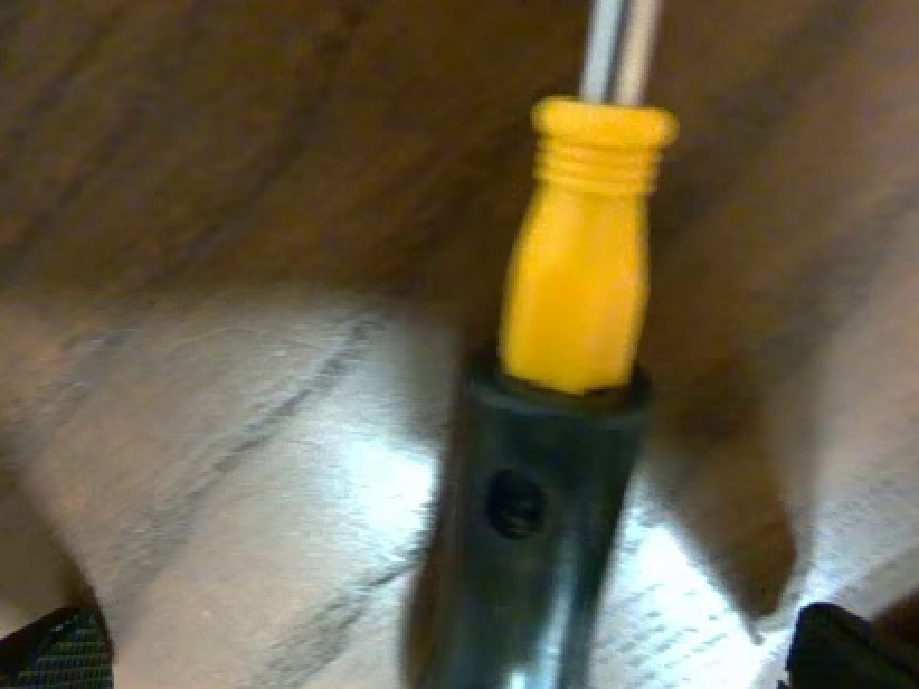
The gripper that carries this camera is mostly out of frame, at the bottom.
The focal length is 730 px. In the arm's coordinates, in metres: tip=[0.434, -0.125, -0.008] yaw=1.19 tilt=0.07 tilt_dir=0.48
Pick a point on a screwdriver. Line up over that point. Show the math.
Screwdriver: at (557, 388)
Spot straight below the gripper: (432, 666)
Error right in the image ≈ 0.011 m
Error up in the image ≈ 0.044 m
Image right, in the arm's axes = (cos(yaw), sin(yaw)) = (cos(1.19), sin(1.19)) = (0.372, 0.928)
Image up, in the arm's axes = (-sin(yaw), cos(yaw)) = (-0.928, 0.372)
Move = error right × image right + error up × image up = 0.011 × (0.372, 0.928) + 0.044 × (-0.928, 0.372) = (-0.037, 0.027) m
Goal = tip + move = (0.434, -0.125) + (-0.037, 0.027) = (0.397, -0.098) m
Distance to move = √((-0.037)² + 0.027²) = 0.046 m
Lined up already (within 0.02 m)? 0.046 ≥ 0.02, so no
